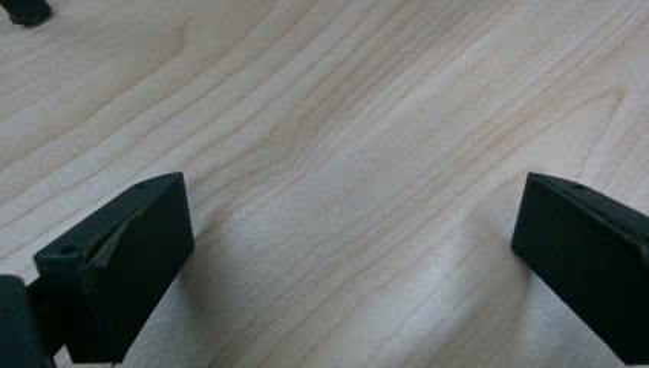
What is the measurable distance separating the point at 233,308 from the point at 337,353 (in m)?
0.031

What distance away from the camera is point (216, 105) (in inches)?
4.66

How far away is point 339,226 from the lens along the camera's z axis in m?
0.102

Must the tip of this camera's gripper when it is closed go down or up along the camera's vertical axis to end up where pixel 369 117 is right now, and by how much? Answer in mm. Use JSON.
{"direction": "up", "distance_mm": 26}

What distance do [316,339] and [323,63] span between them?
9.5 cm

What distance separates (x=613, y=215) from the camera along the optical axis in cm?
6.5

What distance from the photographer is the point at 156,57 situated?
0.127 metres

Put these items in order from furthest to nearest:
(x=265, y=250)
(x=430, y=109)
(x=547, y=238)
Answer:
(x=430, y=109)
(x=265, y=250)
(x=547, y=238)

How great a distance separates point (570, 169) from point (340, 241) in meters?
0.082

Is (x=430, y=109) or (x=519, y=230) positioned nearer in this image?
(x=519, y=230)

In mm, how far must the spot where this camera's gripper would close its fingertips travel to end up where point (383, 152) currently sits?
16

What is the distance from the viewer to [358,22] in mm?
136

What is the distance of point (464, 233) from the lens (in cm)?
10.2

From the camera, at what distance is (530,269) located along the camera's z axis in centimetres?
9.6

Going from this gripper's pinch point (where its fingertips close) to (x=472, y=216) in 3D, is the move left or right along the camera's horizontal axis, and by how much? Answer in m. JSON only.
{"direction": "right", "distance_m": 0.036}

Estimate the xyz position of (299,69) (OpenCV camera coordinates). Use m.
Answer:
(-0.010, -0.043, 0.125)

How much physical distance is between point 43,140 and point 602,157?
190 mm

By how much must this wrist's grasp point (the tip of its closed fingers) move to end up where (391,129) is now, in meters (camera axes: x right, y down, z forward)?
(0.013, -0.021, 0.004)

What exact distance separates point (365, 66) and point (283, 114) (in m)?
0.037

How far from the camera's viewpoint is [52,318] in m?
0.055

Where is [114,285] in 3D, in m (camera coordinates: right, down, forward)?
(-0.039, 0.019, 0.061)

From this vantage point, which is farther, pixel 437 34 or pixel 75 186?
pixel 437 34

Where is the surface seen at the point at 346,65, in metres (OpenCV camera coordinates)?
(0.008, -0.045, 0.127)

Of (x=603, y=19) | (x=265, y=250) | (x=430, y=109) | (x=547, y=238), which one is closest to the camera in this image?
(x=547, y=238)

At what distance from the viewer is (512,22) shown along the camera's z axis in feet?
0.454

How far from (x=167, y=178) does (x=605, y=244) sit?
9.6 centimetres
